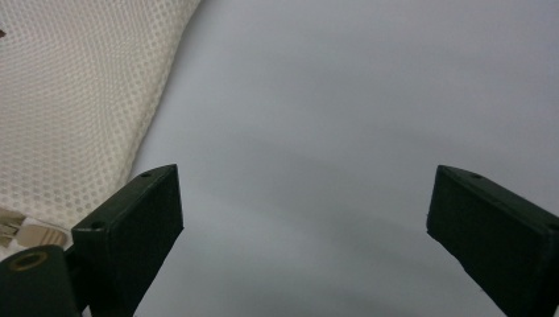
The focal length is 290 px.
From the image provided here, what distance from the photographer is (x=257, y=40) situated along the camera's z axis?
16.9cm

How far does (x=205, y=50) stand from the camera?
16.9 cm

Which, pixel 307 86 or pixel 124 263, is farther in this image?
pixel 307 86

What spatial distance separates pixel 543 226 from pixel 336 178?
0.086m

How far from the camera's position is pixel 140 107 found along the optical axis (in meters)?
0.153

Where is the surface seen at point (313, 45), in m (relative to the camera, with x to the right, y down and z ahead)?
(0.020, -0.065, 0.166)

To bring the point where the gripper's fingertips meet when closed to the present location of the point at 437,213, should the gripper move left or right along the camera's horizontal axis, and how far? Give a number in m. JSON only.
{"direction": "right", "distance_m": 0.041}

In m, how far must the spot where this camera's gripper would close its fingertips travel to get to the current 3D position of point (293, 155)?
0.034

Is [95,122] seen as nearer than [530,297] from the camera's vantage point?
No

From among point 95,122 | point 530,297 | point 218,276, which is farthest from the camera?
point 95,122

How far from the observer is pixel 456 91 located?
0.153m

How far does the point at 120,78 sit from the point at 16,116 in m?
0.060

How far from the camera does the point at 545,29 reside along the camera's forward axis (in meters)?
0.162

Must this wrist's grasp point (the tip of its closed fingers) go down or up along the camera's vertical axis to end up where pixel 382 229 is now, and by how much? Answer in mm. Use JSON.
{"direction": "down", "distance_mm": 26}

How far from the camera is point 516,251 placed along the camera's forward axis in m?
0.064

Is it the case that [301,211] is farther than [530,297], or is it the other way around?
[301,211]

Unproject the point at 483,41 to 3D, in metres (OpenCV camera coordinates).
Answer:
(0.116, -0.066, 0.162)

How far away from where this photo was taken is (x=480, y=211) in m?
0.073

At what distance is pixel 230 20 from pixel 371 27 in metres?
0.085

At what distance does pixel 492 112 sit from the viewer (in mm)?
148

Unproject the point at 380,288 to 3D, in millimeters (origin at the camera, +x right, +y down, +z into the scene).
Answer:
(44, 57, 124)

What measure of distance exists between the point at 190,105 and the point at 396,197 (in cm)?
11.7

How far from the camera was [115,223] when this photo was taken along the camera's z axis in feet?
0.200

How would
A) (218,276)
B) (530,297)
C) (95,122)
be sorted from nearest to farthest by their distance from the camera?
(530,297) < (218,276) < (95,122)

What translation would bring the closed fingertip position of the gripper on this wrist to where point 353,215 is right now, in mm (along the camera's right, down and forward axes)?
(26, 21, 22)

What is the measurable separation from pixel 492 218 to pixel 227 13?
0.172m

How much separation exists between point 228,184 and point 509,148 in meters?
0.141
